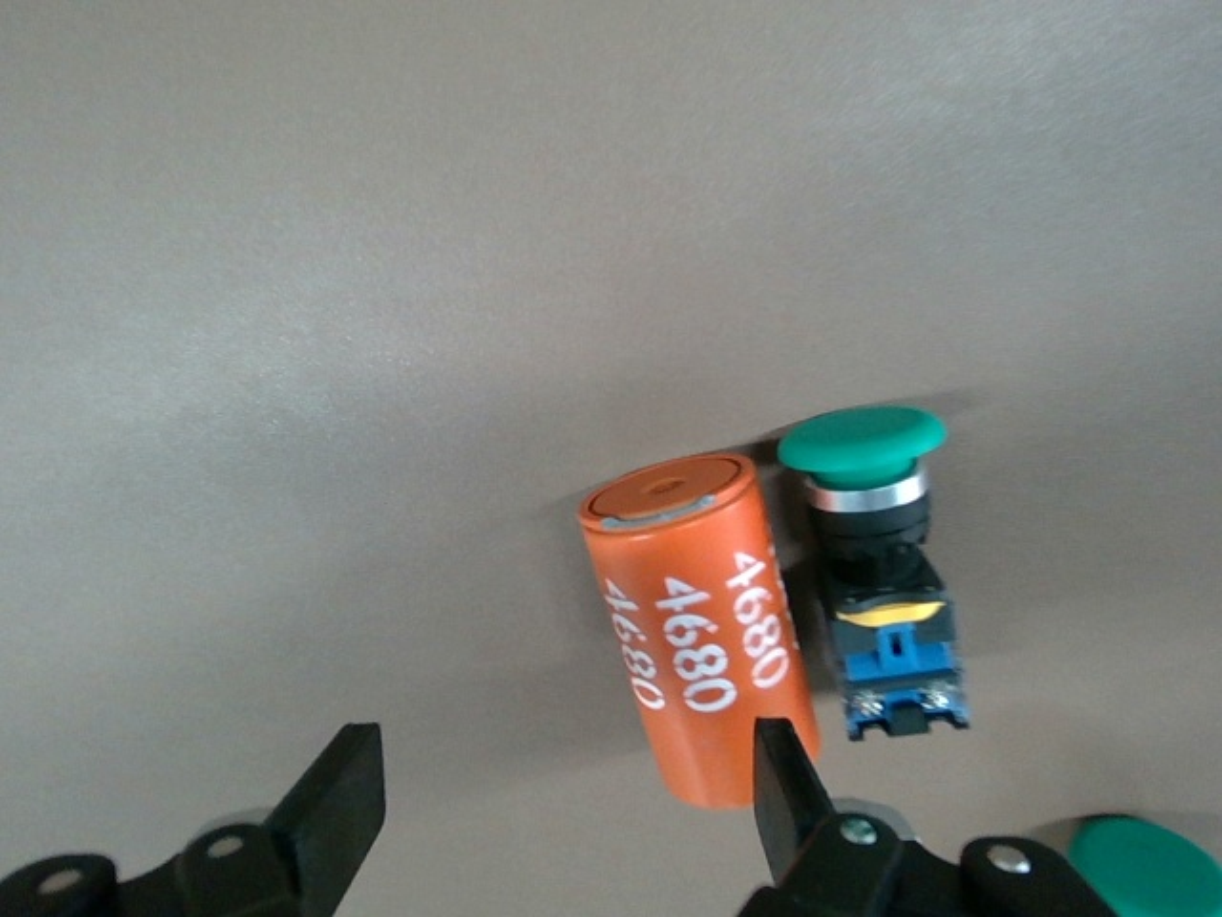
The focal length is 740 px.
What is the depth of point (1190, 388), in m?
0.18
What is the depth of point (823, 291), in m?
0.19
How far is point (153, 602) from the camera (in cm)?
23.0
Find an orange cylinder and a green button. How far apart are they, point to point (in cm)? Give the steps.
Orange cylinder: pixel (676, 530), depth ≈ 16.5 cm
Green button: pixel (860, 447), depth ≈ 17.1 cm
Offset in the image plane ≈ 4.7 cm
Depth offset = 17.1 − 16.5 = 0.6 cm
Total distance = √(offset in the image plane² + depth offset²) = √(4.7² + 0.6²) = 4.7 cm
